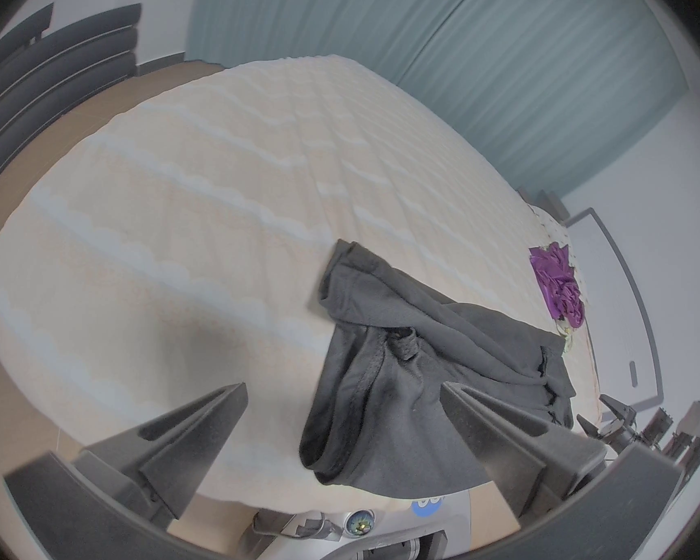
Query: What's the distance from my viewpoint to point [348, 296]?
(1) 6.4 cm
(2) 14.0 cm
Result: (2)
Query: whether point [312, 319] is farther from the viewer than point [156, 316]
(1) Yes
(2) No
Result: (1)
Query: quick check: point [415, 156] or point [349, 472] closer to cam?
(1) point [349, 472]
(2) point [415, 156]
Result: (1)
